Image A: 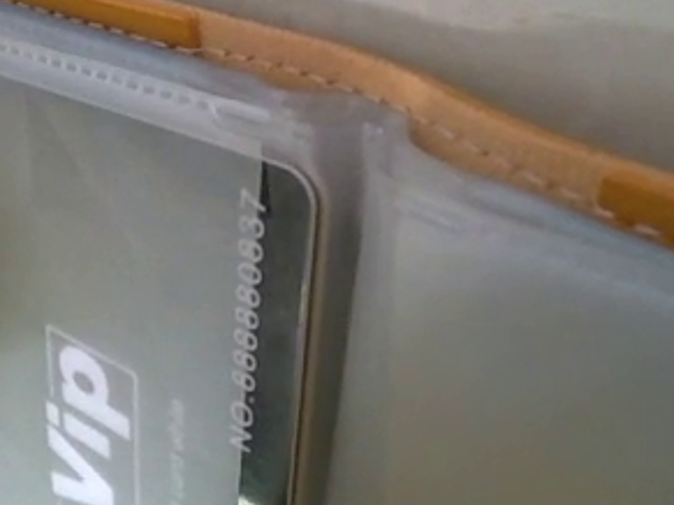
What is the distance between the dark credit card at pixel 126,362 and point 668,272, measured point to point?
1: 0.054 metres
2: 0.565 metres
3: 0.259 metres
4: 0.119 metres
1
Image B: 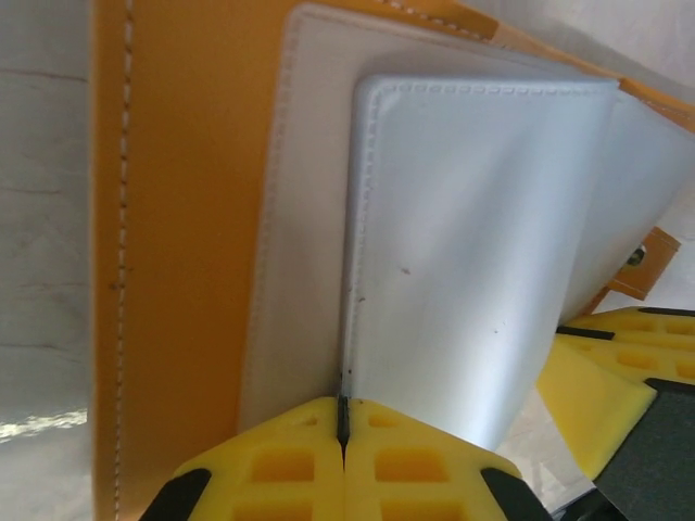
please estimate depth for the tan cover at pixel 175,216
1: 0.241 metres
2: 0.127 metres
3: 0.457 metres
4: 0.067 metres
4
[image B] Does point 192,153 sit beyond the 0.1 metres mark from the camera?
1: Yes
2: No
2
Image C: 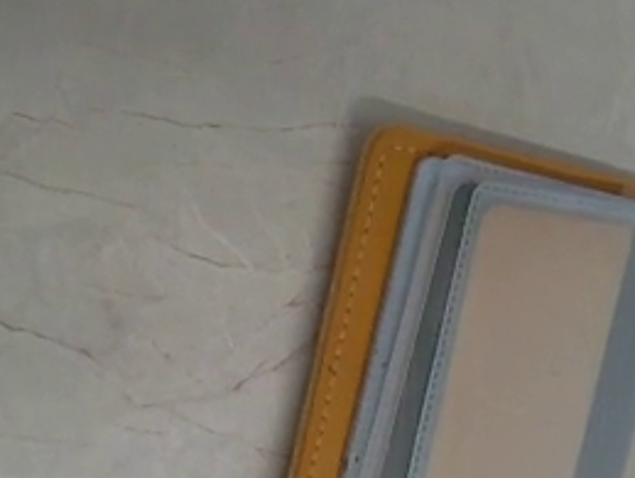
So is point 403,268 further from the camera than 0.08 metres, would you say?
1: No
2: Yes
2
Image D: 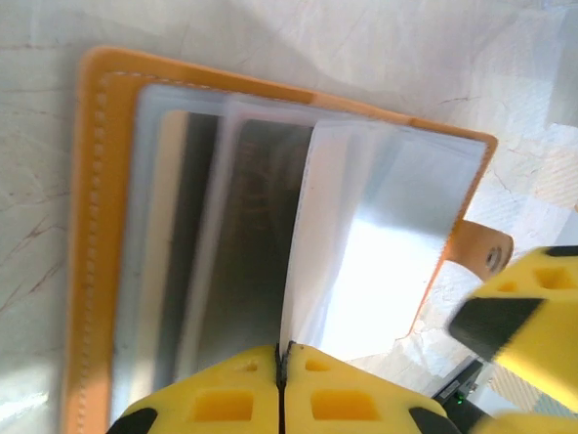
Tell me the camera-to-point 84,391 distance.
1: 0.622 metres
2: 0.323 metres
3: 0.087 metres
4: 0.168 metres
3
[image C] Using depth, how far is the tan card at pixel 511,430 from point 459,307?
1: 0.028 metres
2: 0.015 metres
1
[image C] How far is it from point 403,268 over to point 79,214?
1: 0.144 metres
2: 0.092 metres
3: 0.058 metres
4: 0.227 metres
3
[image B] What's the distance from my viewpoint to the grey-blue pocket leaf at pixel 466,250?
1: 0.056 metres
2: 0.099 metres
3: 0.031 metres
2
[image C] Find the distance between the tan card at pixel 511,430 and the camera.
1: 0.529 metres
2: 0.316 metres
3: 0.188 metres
3
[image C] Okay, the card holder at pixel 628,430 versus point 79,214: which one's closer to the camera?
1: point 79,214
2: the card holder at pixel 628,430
1
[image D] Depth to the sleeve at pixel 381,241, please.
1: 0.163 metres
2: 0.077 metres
1
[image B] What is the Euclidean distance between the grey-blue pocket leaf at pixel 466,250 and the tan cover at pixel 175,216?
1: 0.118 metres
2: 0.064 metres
2
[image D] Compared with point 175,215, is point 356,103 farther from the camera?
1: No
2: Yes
2
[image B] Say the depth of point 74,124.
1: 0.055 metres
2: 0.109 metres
1
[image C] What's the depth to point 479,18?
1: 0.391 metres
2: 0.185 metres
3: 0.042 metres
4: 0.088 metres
2
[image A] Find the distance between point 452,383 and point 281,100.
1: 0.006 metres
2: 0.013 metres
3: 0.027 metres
3
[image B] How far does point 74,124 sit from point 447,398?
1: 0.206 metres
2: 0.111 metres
2
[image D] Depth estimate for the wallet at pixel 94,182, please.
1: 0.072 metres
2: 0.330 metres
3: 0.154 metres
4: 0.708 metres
1
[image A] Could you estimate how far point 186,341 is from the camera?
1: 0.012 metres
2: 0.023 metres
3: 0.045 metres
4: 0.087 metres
4
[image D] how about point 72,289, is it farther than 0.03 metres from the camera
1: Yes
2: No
1
